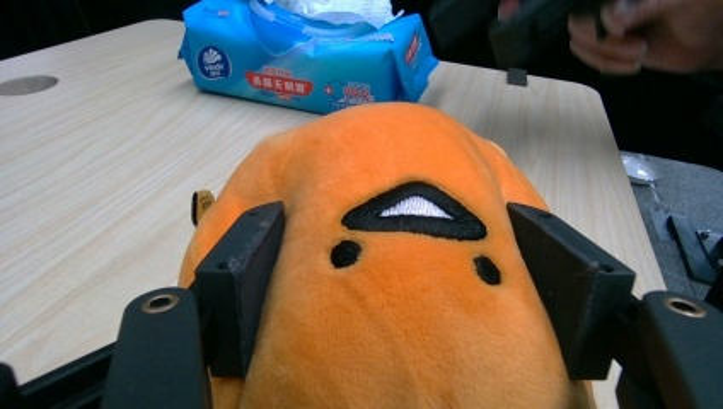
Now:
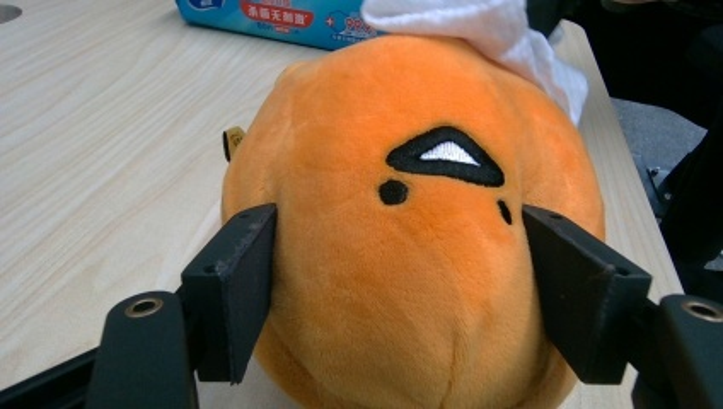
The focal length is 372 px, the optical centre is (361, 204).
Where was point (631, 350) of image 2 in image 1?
on the gripper
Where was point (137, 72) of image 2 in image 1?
[141, 137]
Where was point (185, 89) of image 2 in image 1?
[181, 154]
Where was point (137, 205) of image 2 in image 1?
[102, 273]
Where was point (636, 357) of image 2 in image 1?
on the gripper
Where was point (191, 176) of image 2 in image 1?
[164, 244]
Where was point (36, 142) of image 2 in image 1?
[28, 204]
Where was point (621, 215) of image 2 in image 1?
hidden
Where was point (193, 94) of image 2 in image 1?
[188, 159]
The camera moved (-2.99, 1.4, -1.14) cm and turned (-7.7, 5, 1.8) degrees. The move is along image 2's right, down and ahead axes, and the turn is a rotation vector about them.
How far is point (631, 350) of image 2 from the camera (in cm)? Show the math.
Same point in image 1: it moves with the camera, so can't triangulate
Depth ≈ 6.3 cm
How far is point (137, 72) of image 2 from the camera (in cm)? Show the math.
Same point in image 1: (141, 137)
Lens distortion: small
Corrected for the turn = (141, 137) rotated by (7.7, -5, -1.8) degrees = (83, 86)
Disparity in x = 83 - 137 = -54 px
Pixels from centre = 83 - 361 = -278 px
Depth = (focal length * move right - pixels from centre * move ahead) / disparity = (372 * (-2.99) - (-278) * (-1.14)) / (-54) = (-1112.28 - 316.92) / (-54) = -1429.2 / (-54) = 26.5 cm
